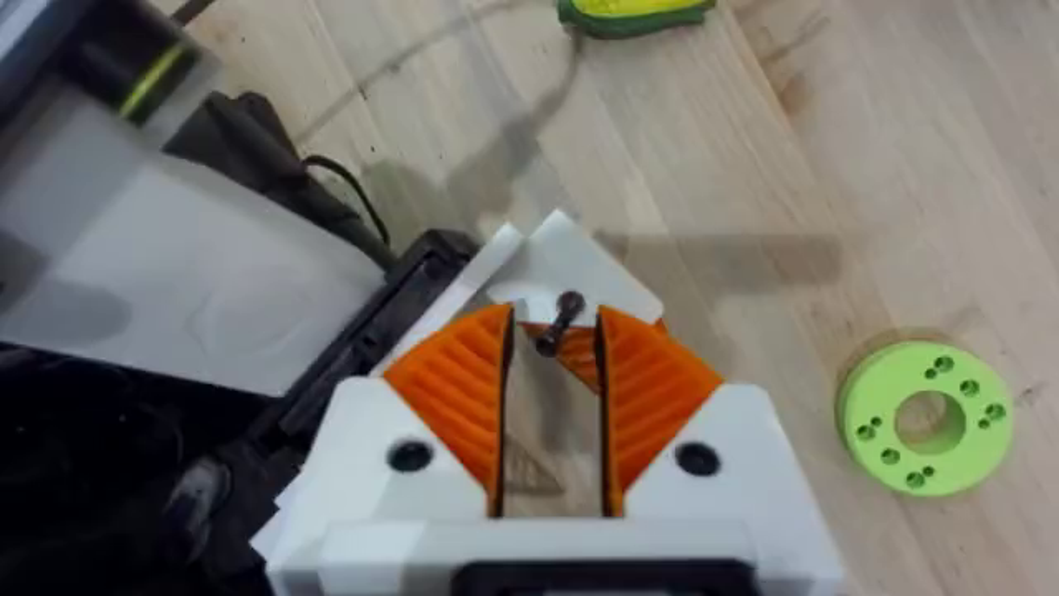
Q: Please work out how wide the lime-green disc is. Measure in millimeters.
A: 87
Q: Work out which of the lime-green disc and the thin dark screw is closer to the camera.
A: thin dark screw
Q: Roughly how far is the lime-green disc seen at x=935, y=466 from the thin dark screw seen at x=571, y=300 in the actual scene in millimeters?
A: 260
